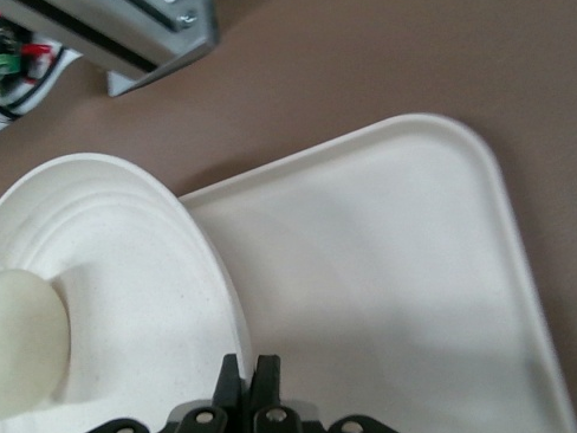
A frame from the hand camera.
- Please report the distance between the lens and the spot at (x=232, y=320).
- Close to 0.152 m.
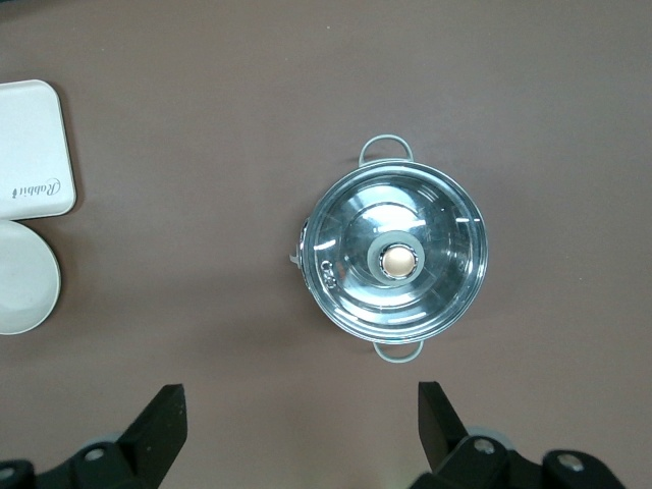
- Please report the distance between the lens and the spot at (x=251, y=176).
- Close to 0.640 m.
